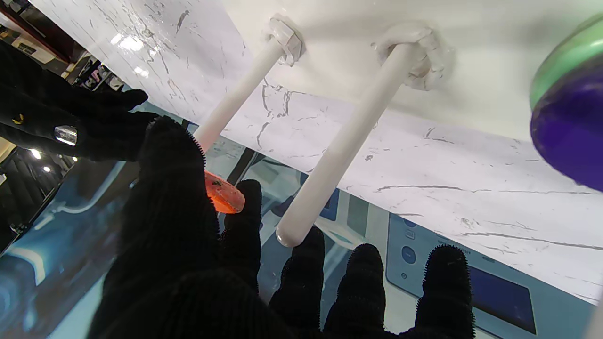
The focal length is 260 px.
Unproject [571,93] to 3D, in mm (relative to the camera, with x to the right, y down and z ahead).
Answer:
(67, -20, 60)

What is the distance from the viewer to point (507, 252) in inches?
8.63

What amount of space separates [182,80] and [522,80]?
387 millimetres

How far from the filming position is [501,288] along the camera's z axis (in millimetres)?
390

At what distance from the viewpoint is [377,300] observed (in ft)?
0.409

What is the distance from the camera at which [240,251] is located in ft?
0.415

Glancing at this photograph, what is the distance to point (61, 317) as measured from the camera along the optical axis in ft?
2.086

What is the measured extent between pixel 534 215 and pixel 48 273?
1.084m

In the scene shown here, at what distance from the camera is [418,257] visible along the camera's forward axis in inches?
17.75

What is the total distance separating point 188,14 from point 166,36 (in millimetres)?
82

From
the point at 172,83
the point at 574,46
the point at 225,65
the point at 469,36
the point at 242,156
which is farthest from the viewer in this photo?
the point at 242,156

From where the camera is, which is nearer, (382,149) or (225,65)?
(382,149)

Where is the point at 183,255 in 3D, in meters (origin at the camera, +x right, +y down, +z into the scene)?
(-0.026, 0.018, 0.060)

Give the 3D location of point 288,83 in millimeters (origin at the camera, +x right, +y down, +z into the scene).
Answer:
(-3, -66, 181)

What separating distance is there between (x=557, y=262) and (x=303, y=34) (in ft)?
0.790

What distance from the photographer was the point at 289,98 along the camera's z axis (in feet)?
0.733

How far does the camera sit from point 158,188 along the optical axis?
6.9cm

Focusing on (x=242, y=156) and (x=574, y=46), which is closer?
(x=574, y=46)

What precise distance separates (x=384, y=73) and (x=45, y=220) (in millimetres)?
1218

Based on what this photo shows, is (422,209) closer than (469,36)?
No

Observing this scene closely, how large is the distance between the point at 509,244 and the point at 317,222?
363 mm

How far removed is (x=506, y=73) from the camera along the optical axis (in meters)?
0.089

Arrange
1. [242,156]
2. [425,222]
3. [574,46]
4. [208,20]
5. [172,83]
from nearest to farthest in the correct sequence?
[574,46]
[208,20]
[425,222]
[172,83]
[242,156]
